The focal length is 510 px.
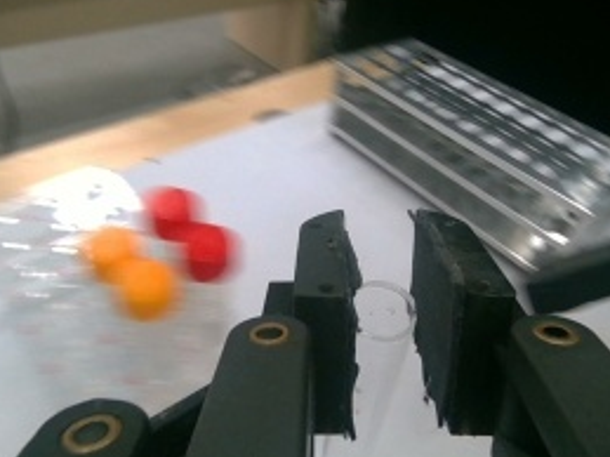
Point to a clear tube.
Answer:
(373,354)

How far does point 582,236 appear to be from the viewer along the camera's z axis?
0.319 meters

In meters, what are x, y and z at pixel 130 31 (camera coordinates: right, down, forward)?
(-0.773, -0.874, 2.339)

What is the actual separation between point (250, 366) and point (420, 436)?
0.230 metres

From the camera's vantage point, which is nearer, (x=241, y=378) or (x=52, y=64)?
(x=241, y=378)

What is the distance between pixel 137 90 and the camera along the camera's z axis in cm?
193.0

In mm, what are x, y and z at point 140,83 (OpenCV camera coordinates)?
(-619, -544, 1974)

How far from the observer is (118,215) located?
279 mm

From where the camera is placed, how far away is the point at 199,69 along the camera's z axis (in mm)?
2099

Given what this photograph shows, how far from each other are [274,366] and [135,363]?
16.4 cm

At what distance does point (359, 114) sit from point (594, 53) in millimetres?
744

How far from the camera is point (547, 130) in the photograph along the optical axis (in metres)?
0.370

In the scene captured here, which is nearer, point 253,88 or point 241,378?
point 241,378

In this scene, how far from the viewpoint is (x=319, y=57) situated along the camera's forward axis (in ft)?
6.265

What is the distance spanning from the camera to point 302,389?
62 millimetres

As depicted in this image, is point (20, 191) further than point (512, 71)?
No

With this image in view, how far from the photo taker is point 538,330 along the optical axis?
71mm

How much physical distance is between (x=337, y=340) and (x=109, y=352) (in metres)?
0.163
